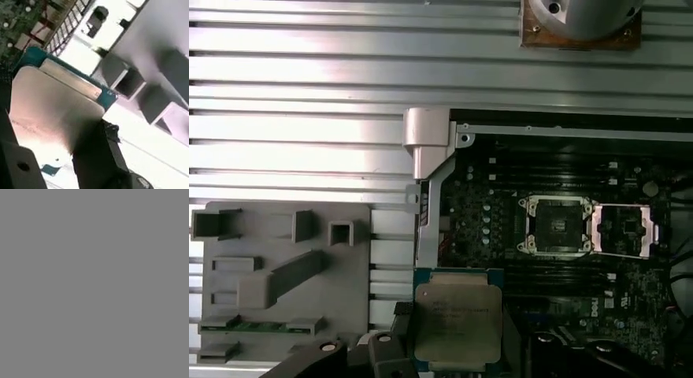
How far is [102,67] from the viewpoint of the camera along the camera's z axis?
42.5 cm

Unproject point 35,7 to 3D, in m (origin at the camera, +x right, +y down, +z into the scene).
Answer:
(-0.060, -0.089, 0.357)

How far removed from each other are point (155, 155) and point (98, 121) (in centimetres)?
36.7

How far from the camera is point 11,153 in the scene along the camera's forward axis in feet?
0.278

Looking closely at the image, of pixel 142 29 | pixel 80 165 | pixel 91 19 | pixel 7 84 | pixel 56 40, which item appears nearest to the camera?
pixel 7 84

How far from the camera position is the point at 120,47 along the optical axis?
0.416m

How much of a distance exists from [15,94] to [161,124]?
0.322 meters

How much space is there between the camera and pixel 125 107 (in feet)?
1.486

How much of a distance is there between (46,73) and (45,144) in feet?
0.111

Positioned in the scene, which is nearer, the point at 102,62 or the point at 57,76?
the point at 57,76

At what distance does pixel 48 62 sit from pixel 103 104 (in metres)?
0.030

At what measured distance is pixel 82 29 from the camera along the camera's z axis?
22.9 cm

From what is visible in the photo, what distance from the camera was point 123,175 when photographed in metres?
0.125

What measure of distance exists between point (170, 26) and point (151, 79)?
2.50 inches

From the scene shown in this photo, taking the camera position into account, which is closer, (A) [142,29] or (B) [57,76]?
(B) [57,76]

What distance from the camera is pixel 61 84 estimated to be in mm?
140

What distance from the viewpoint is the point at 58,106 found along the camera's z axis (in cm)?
14.4

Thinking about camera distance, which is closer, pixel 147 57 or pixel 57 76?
pixel 57 76

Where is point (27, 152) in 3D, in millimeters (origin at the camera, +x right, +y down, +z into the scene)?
(-18, 15, 90)

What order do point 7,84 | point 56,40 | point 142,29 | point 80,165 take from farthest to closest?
point 142,29, point 56,40, point 80,165, point 7,84

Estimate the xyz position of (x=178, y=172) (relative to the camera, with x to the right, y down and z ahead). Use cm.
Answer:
(12.0, 11.5, 52.1)

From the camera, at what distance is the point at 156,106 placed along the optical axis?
0.427 m

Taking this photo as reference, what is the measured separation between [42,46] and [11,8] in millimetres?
54
